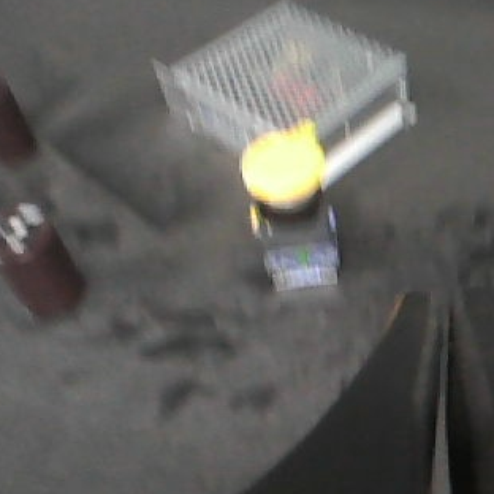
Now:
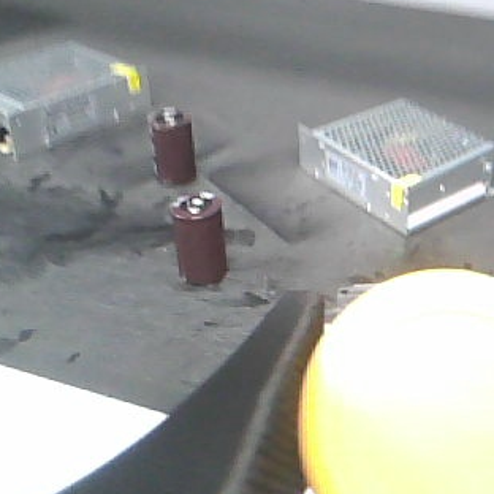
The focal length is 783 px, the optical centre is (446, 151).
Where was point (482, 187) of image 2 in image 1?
[398, 115]
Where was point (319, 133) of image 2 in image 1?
[180, 72]
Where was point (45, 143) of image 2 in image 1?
out of view
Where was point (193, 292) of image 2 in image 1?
[44, 329]
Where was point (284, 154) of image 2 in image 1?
[148, 94]
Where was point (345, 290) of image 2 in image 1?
[239, 297]
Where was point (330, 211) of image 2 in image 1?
[212, 174]
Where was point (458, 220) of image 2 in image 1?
[373, 164]
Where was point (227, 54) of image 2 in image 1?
out of view
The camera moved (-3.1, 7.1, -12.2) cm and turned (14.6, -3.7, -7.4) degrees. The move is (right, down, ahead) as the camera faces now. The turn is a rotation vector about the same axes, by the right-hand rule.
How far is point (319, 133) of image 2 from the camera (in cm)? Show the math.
In image 1: (180, 72)
Lens distortion: small
With the camera's turn undone = (180, 72) rotated by (-14.6, 3.7, 7.4) degrees = (234, 242)
Parallax in y = 242 - 133 = 109 px
Pixels from centre = 242 - 151 = 91 px
Depth = (focal length * move down - pixels from centre * move ahead) / parallax = (783 * 7.1 - 91 * (-12.2)) / 109 = (5559.3 - (-1110.2)) / 109 = 6669.5 / 109 = 61.2 cm
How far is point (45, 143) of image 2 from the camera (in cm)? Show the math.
In image 1: out of view, so can't triangulate
Estimated depth: about 63.7 cm
